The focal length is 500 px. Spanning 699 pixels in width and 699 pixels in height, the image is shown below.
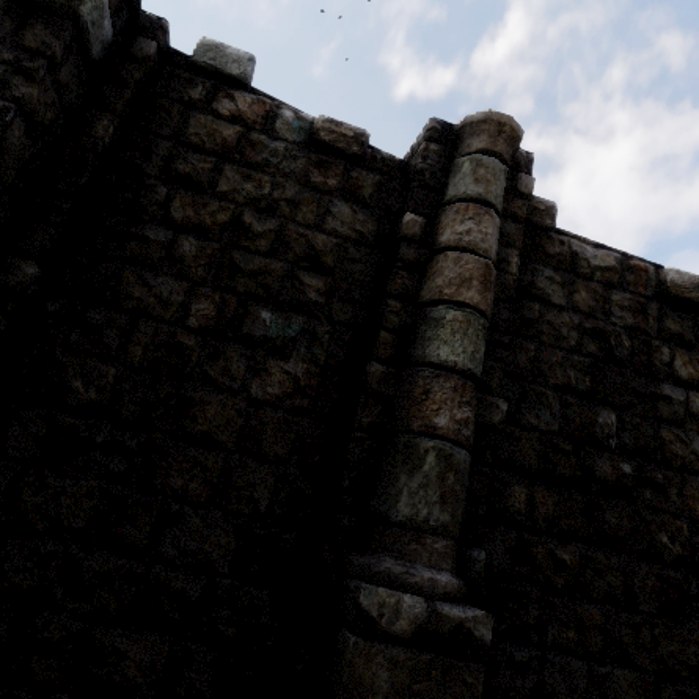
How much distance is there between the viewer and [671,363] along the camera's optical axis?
6.01 metres

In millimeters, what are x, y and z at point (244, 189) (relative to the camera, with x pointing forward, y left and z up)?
(5006, 1086, 1642)

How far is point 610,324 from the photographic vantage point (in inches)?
233

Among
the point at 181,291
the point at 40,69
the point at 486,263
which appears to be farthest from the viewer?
the point at 486,263

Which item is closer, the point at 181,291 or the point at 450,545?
the point at 450,545

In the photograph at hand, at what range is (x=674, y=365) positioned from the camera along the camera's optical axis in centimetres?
601

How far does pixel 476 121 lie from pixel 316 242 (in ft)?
7.20

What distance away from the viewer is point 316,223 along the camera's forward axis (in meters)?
5.15

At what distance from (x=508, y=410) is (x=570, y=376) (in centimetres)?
89

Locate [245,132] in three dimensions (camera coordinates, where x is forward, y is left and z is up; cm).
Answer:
(520, 111, 231)

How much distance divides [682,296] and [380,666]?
17.4ft

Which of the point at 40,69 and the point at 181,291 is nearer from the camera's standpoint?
the point at 40,69

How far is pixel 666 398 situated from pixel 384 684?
14.3 ft

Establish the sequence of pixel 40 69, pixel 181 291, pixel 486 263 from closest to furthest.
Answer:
pixel 40 69 → pixel 181 291 → pixel 486 263

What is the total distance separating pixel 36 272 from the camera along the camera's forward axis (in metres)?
3.86

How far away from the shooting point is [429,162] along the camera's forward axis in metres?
5.47

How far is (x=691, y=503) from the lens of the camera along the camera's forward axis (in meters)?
5.54

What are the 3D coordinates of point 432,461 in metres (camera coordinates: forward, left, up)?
(4.11, -0.64, -0.88)

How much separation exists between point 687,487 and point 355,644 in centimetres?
408

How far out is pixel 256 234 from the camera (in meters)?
4.90

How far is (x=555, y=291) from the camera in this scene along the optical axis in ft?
19.1

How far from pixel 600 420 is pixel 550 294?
1417mm
